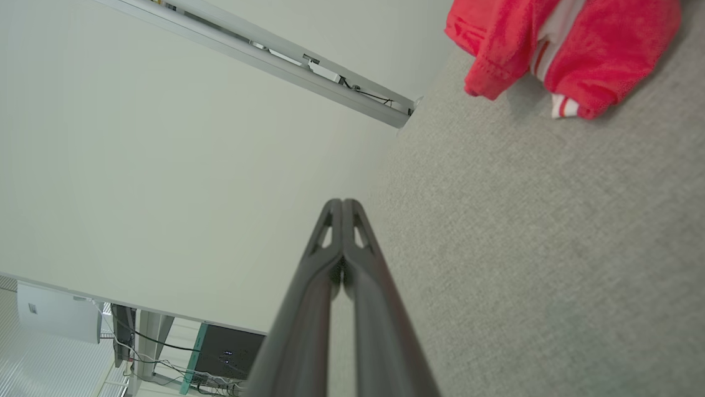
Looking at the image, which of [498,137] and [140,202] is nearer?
[498,137]

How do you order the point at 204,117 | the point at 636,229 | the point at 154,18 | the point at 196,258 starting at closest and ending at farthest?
the point at 636,229, the point at 154,18, the point at 204,117, the point at 196,258

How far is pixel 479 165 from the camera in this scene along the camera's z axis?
21.6 centimetres

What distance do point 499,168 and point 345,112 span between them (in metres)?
0.53

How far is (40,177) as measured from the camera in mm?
751

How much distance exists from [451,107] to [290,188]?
1.884ft

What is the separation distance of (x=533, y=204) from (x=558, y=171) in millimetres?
21

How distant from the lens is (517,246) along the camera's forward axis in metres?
0.17

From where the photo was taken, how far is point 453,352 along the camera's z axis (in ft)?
0.60

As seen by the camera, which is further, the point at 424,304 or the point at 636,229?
the point at 424,304

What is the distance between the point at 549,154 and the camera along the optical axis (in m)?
0.17

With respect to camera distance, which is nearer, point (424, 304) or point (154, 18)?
point (424, 304)

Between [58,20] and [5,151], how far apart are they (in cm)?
40.7

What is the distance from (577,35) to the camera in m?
0.14

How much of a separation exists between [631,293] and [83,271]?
1305mm

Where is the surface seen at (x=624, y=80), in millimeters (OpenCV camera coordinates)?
(121, -52, 133)

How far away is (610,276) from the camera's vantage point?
0.405 ft

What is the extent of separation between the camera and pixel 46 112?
65.1 centimetres

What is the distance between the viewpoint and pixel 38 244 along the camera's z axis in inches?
34.82

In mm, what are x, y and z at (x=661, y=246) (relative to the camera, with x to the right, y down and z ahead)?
(114, 18, 111)

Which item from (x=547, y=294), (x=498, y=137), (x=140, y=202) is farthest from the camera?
(x=140, y=202)

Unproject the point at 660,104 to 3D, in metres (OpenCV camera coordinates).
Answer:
(0.129, -0.039, 0.124)

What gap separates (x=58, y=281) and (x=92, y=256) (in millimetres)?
211
